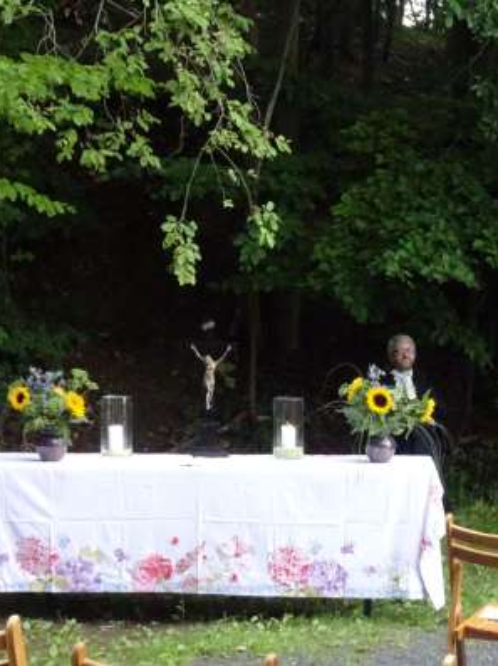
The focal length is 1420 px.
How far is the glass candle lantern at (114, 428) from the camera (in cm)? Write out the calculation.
Edges: (115, 394), (116, 456)
True size ≈ 34.5 cm
Apparent size = √((116 - 115)² + (456 - 394)²) = 62 px
Depth = focal length × true size / apparent size = 1420 × 34.5 / 62 = 790.2 cm
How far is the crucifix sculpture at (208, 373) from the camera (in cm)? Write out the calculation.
Edges: (230, 345), (206, 411)
True size ≈ 39.8 cm
Apparent size = √((230 - 206)² + (411 - 345)²) = 70 px
Depth = focal length × true size / apparent size = 1420 × 39.8 / 70 = 807.4 cm
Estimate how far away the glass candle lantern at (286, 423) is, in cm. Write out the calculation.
Edges: (288, 396), (288, 458)
True size ≈ 34.4 cm
Apparent size = 458 - 396 = 62 px
Depth = focal length × true size / apparent size = 1420 × 34.4 / 62 = 787.9 cm
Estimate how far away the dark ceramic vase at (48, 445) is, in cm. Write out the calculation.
Edges: (34, 445), (67, 445)
True size ≈ 18.3 cm
Apparent size = 67 - 34 = 33 px
Depth = focal length × true size / apparent size = 1420 × 18.3 / 33 = 787.5 cm
